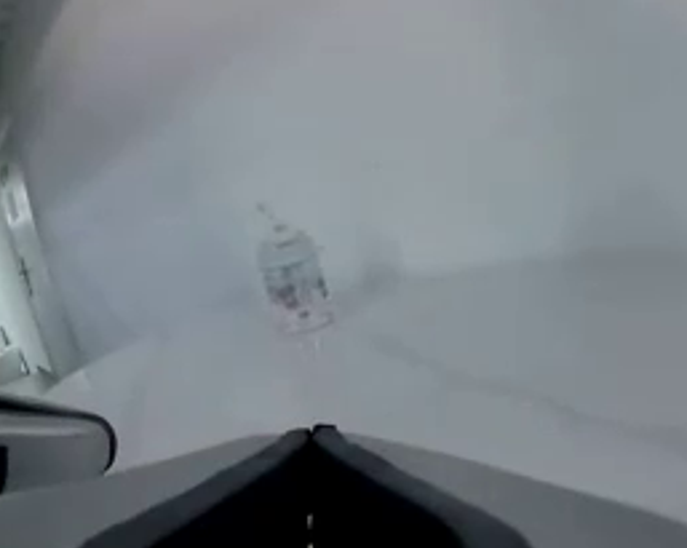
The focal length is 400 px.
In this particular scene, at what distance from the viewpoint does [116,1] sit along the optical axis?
874mm

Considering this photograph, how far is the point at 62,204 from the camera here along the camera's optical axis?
1.51m

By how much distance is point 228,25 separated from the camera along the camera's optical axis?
698mm

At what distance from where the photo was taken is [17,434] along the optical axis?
0.10m

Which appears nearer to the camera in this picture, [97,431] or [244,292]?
[97,431]

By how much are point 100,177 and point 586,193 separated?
4.580 feet

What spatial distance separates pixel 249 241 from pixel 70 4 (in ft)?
3.62

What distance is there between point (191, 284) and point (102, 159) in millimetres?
555

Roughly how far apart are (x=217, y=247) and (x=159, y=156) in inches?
12.09

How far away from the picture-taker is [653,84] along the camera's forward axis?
0.39 meters

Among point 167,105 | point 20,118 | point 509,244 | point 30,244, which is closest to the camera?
point 509,244

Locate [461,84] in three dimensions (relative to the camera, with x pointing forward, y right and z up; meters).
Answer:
(0.519, 0.168, 0.262)

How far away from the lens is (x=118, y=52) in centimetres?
94.5

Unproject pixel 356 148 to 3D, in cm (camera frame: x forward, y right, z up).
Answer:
(65.5, 2.4, 20.9)

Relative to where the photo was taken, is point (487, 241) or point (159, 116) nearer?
point (487, 241)

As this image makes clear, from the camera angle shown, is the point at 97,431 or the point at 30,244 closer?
the point at 97,431

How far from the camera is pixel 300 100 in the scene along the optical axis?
0.68 m

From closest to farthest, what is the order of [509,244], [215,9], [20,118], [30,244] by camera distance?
[509,244]
[215,9]
[20,118]
[30,244]

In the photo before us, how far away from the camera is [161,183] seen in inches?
40.29

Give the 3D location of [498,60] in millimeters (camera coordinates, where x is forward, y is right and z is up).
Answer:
(479, 211, 280)

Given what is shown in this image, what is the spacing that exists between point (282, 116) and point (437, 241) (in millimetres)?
367

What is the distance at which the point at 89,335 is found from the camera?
1.86 meters

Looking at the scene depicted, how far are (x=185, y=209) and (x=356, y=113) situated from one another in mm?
581
